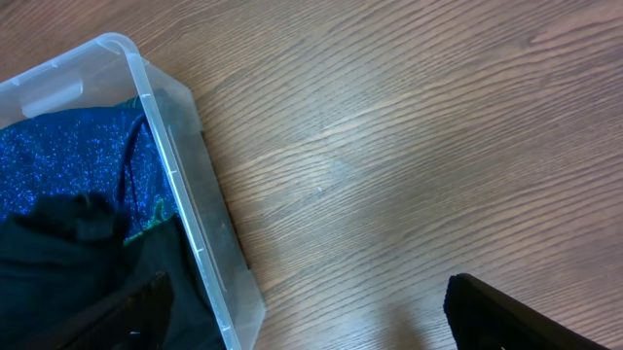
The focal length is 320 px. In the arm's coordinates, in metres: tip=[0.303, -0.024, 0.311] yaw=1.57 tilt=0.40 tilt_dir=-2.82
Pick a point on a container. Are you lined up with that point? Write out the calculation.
Container: pixel (100, 74)
Spot straight below the gripper: (342, 187)
Gap right in the picture ≈ -0.275 m
Gap up in the picture ≈ 0.135 m
Picture right, in the arm's axes = (cos(yaw), sin(yaw)) = (cos(1.57), sin(1.57)) = (0.001, 1.000)
Picture up, in the arm's axes = (-sin(yaw), cos(yaw)) = (-1.000, 0.001)
Move = gap right × picture right + gap up × picture up = -0.275 × (0.001, 1.000) + 0.135 × (-1.000, 0.001) = (-0.135, -0.275) m
New position = tip + move = (0.303, -0.024) + (-0.135, -0.275) = (0.168, -0.299) m
Distance to move = √((-0.135)² + (-0.275)²) = 0.306 m
Lined up (within 0.02 m)? 0.306 ≥ 0.02, so no
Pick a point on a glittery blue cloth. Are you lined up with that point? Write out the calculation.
Glittery blue cloth: pixel (63, 146)
Spot straight below the gripper: (342, 187)
Gap right in the picture ≈ -0.299 m
Gap up in the picture ≈ 0.051 m
Picture right, in the arm's axes = (cos(yaw), sin(yaw)) = (cos(1.57), sin(1.57)) = (0.001, 1.000)
Picture up, in the arm's axes = (-sin(yaw), cos(yaw)) = (-1.000, 0.001)
Move = gap right × picture right + gap up × picture up = -0.299 × (0.001, 1.000) + 0.051 × (-1.000, 0.001) = (-0.051, -0.299) m
New position = tip + move = (0.303, -0.024) + (-0.051, -0.299) = (0.252, -0.323) m
Distance to move = √((-0.051)² + (-0.299)²) = 0.303 m
Lined up (within 0.02 m)? 0.303 ≥ 0.02, so no
